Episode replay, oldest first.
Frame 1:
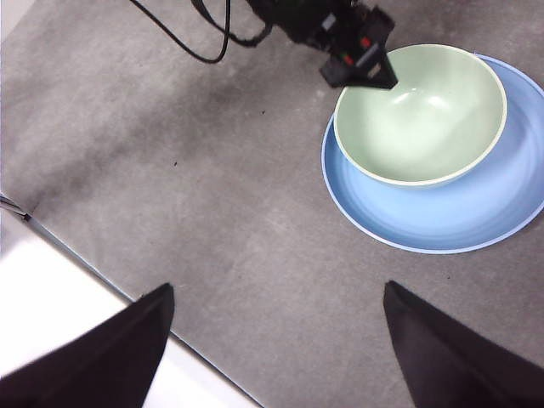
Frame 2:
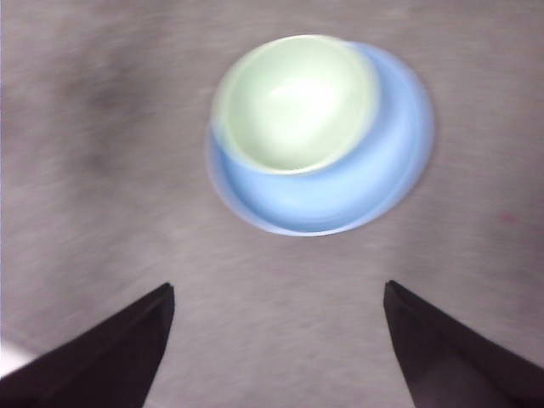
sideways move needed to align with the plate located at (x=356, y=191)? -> Right: 7 cm.
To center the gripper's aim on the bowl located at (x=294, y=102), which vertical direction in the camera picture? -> Up.
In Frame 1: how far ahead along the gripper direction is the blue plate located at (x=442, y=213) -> 21 cm.
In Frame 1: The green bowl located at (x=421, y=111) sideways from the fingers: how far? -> Right: 14 cm.
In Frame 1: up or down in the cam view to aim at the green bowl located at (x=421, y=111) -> Up.
